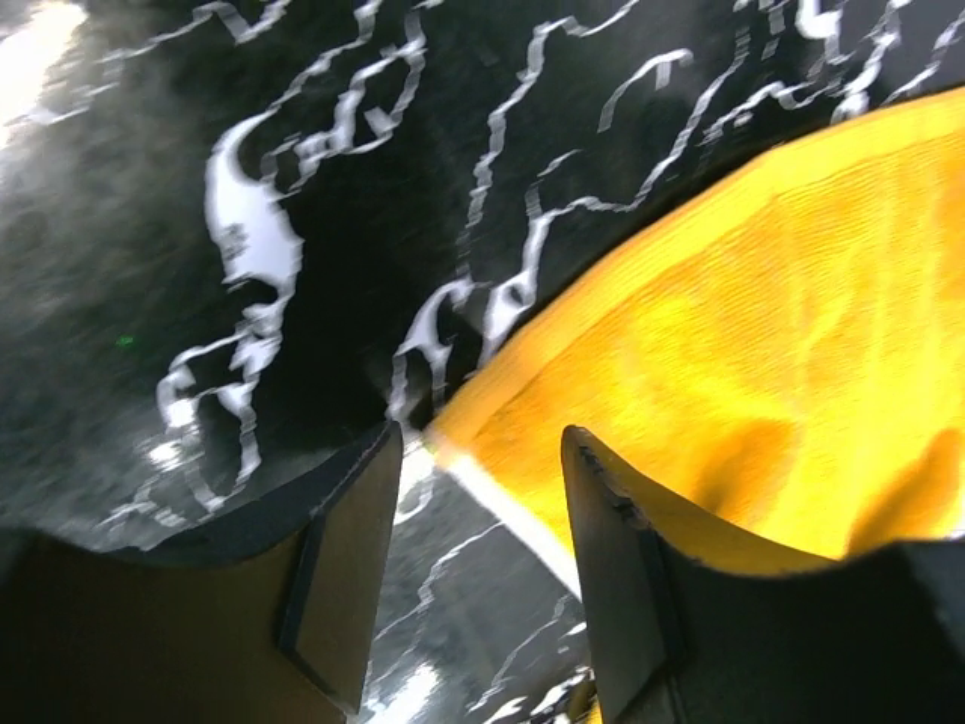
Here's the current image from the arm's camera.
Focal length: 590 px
the orange-yellow bear towel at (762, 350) left-right relation to gripper	right
the orange-yellow bear towel ahead of fingertips along the approach axis	3.8cm
